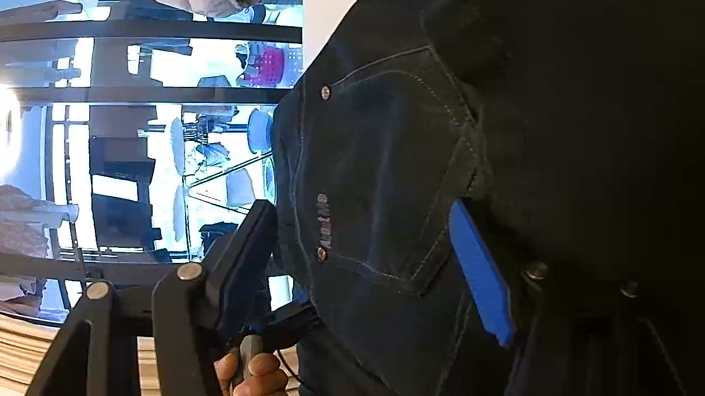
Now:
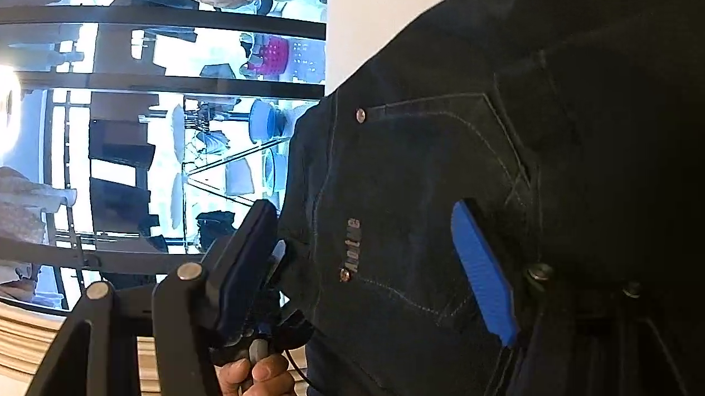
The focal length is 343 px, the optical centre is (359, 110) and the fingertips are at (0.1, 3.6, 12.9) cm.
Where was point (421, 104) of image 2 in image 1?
[374, 67]
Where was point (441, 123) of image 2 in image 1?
[392, 84]
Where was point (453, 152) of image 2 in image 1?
[406, 115]
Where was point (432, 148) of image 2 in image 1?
[387, 114]
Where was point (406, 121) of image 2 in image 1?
[361, 87]
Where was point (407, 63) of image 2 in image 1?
[362, 37]
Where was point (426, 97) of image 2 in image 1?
[377, 60]
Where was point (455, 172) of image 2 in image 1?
[407, 132]
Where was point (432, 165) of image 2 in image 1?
[388, 131]
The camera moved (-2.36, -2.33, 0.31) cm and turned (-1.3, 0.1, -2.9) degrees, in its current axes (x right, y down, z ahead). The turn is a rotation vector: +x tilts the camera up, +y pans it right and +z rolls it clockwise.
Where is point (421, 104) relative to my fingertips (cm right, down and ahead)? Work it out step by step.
Same point in image 1: (374, 67)
Lens distortion: small
Without the rotation = (374, 67) rotated by (1.3, -0.1, 2.9) degrees = (376, 60)
Parallax in x = 376 − 421 = -45 px
Pixels from centre = 376 − 359 = 17 px
Depth = (focal length × move right − pixels from centre × move ahead) ÷ parallax = (343 × (-2.36) − 17 × 0.31) ÷ (-45) = (-809.48 − 5.27) ÷ (-45) = -814.75 ÷ (-45) = 18.1 cm
Right of the camera = (x − centre x) × depth ÷ focal length = (421 − 359) × 18.1 ÷ 343 = 3.3 cm
Down from the camera = (y − centre y) × depth ÷ focal length = (104 − 110) × 18.1 ÷ 343 = -0.3 cm
Offset = (right, down, depth) − fingertips = (3.3, -0.3, 18.1) − (0.1, 3.6, 12.9) = (3.2, -3.9, 5.2) cm
Between the fingers? no
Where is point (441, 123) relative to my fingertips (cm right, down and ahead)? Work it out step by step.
Same point in image 1: (392, 84)
Lens distortion: small
Without the rotation = (392, 84) rotated by (1.3, -0.1, 2.9) degrees = (393, 78)
Parallax in x = 393 − 441 = -48 px
Pixels from centre = 393 − 359 = 34 px
Depth = (focal length × move right − pixels from centre × move ahead) ÷ parallax = (343 × (-2.36) − 34 × 0.31) ÷ (-48) = (-809.48 − 10.54) ÷ (-48) = -820.02 ÷ (-48) = 17.1 cm
Right of the camera = (x − centre x) × depth ÷ focal length = (441 − 359) × 17.1 ÷ 343 = 4.1 cm
Down from the camera = (y − centre y) × depth ÷ focal length = (123 − 110) × 17.1 ÷ 343 = 0.6 cm
Offset = (right, down, depth) − fingertips = (4.1, 0.6, 17.1) − (0.1, 3.6, 12.9) = (4.0, -3.0, 4.2) cm
Between the fingers? no
